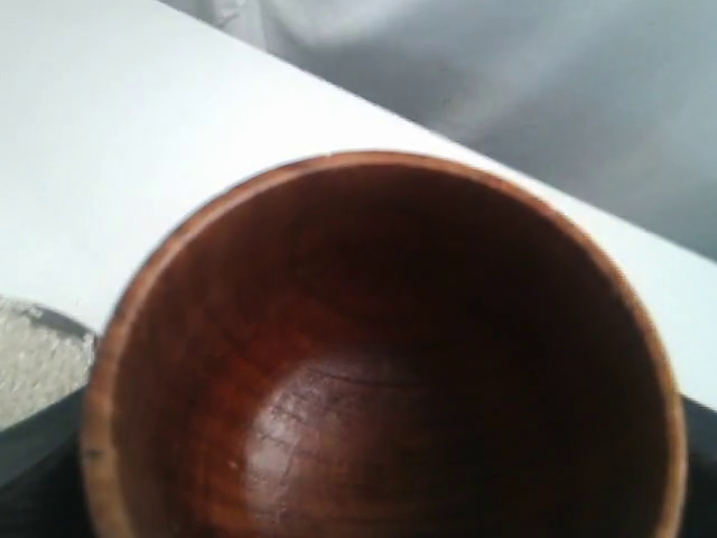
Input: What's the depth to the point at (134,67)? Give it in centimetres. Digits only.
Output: 51.4
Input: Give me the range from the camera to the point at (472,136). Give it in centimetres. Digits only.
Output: 68.9
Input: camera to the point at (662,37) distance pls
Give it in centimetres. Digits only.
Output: 51.2
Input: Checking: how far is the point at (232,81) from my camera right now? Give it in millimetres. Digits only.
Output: 503
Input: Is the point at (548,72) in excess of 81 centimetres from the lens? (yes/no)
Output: no
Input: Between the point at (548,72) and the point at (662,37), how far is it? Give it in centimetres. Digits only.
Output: 11.0
